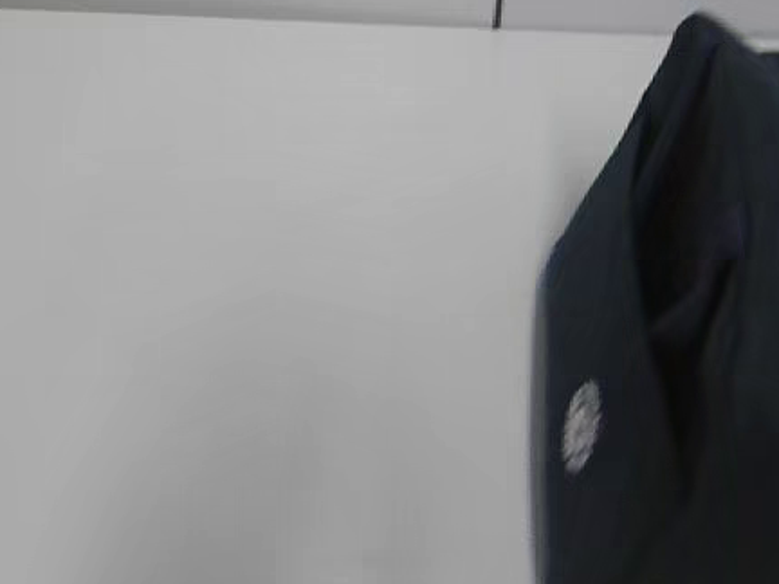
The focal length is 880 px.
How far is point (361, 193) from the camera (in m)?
0.561
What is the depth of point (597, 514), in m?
0.368
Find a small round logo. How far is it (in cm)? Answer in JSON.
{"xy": [585, 411], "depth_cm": 40.0}
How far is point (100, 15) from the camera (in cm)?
67.4
